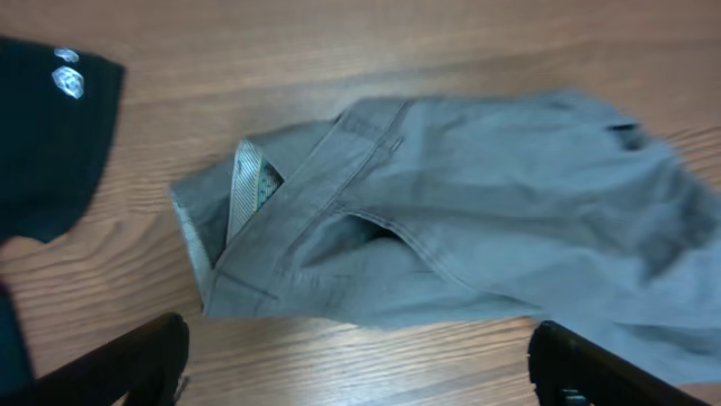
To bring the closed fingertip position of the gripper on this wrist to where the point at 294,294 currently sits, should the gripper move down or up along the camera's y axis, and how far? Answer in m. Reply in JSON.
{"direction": "down", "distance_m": 0.038}

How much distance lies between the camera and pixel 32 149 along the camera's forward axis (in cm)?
26.7

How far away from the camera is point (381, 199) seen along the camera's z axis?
0.312 meters

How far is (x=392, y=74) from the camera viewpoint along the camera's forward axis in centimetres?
32.3

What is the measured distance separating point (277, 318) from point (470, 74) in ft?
0.905

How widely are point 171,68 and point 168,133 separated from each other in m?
0.053

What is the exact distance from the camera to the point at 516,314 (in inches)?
12.78

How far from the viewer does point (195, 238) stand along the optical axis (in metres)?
0.288

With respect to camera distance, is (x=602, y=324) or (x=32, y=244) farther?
(x=602, y=324)

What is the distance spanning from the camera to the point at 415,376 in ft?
1.084

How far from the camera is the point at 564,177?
34.2 cm

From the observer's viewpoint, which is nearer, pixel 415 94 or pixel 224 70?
pixel 224 70

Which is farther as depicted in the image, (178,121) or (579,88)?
(579,88)

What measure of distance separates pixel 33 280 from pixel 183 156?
0.477 ft

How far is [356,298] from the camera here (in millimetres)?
292

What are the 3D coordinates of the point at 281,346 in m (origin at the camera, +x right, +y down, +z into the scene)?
(-0.069, 0.121, 0.310)

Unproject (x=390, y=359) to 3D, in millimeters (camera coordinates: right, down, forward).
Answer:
(25, 139, 326)

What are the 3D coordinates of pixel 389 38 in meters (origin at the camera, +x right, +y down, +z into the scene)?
(0.024, -0.145, 0.322)

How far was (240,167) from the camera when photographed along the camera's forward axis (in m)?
0.288

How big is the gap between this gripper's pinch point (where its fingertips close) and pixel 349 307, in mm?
204

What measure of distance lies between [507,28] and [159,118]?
318mm

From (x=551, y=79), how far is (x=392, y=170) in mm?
183

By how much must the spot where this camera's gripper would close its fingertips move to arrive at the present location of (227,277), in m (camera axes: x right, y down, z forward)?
(-0.104, 0.024, 0.188)

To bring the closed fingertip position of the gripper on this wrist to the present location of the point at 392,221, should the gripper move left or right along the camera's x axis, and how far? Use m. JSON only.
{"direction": "right", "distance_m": 0.025}

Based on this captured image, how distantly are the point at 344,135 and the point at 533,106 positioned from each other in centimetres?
17.8
